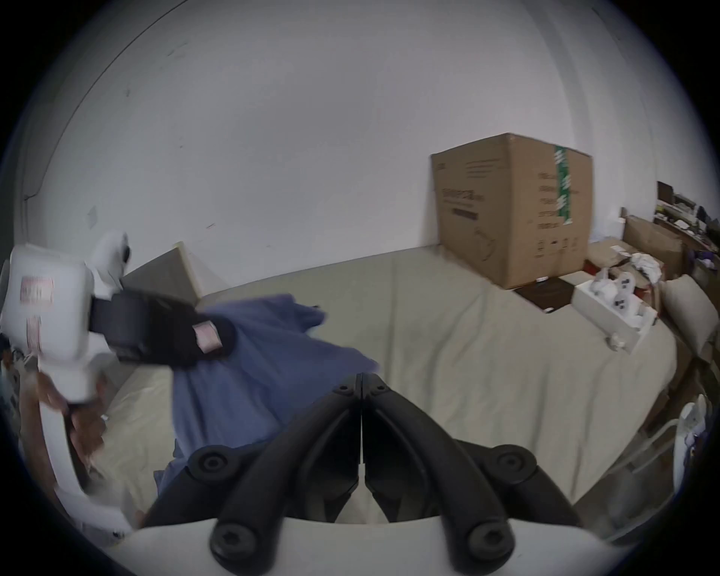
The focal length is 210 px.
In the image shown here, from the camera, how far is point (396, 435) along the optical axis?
64 mm

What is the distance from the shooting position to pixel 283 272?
1152 millimetres

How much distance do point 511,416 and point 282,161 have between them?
4.115 ft

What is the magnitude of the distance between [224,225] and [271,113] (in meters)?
0.653

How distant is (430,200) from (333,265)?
0.639 metres

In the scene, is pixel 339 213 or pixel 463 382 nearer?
pixel 463 382

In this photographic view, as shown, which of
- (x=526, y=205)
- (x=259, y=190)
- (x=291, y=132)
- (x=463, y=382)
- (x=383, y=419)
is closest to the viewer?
(x=383, y=419)

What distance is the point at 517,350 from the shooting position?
1.291ft

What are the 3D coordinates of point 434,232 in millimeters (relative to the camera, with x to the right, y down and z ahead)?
(425, -318, 1137)

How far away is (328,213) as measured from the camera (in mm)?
1045

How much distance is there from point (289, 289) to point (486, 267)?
33.43 inches

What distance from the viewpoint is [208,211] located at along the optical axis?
953 mm

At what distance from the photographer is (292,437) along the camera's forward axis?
0.057 meters

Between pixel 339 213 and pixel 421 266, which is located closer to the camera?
pixel 421 266

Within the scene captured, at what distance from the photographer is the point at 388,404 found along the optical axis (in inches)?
3.02

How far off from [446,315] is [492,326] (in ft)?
0.453

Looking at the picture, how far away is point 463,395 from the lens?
0.344 m

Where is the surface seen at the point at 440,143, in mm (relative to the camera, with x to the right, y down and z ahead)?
(430, -773, 915)

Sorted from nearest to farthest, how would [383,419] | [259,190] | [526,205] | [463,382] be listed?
[383,419] < [463,382] < [526,205] < [259,190]

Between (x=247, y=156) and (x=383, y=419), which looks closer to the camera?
(x=383, y=419)

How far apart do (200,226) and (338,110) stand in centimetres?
98.6

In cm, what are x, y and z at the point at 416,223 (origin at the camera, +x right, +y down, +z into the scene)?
(30.7, -35.4, 110.7)

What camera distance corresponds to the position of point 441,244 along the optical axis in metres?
1.135
